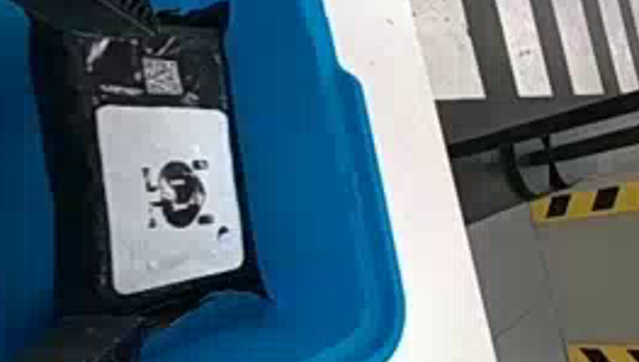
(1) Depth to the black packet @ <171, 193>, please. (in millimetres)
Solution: 198
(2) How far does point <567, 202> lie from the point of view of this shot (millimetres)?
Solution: 2106
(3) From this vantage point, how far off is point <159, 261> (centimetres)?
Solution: 19.1
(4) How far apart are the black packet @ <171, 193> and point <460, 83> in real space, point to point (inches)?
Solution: 75.8
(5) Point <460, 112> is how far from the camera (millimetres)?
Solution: 1950
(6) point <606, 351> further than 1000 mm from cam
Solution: Yes.
